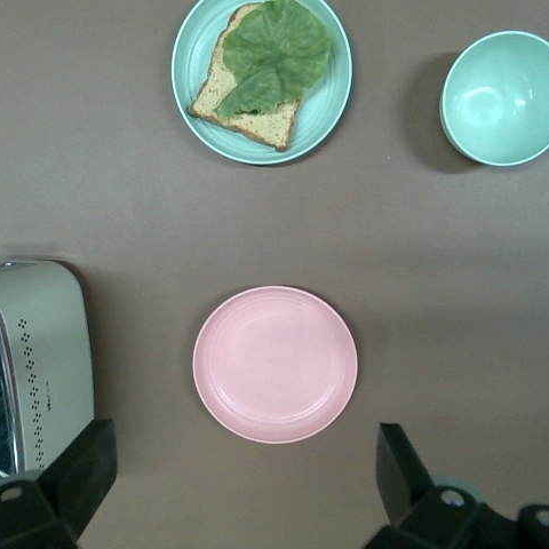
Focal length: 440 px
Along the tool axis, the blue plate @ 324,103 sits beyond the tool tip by 35.9 cm.
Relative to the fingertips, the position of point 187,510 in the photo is lower.
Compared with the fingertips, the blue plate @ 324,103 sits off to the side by 6.5 cm right.
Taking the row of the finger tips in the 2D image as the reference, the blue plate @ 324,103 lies above it.
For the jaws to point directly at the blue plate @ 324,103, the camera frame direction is up.
